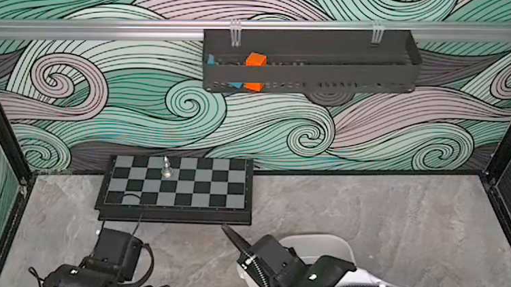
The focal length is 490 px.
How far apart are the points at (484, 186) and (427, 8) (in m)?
0.494
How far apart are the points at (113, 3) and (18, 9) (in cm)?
18.8
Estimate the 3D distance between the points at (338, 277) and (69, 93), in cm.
78.6
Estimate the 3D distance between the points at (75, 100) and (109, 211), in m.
0.261
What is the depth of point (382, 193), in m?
1.204
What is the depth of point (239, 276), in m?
1.049
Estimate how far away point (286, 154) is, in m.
1.234
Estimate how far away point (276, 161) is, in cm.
125.8
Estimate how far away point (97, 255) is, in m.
0.678
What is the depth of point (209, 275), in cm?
104.1
